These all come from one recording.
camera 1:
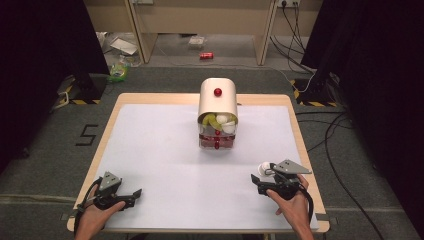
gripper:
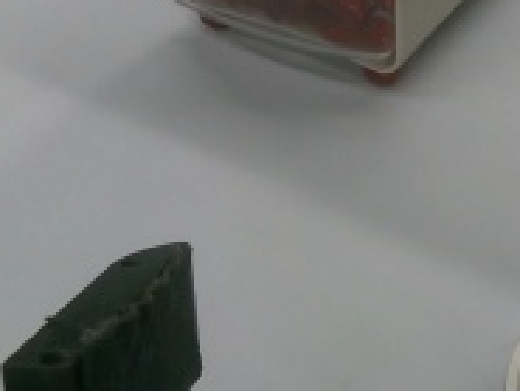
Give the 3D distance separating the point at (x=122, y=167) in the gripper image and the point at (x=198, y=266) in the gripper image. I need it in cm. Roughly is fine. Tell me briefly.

Roughly 6 cm in a straight line.

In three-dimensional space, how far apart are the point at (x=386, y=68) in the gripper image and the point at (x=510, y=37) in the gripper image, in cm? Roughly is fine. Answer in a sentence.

I'd say 7 cm.

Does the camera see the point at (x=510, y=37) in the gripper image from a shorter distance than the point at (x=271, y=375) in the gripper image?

no

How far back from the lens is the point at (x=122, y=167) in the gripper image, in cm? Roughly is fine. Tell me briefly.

About 25 cm.

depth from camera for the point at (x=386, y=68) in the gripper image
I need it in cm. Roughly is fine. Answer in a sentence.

The camera is 23 cm from the point at (x=386, y=68) in the gripper image.

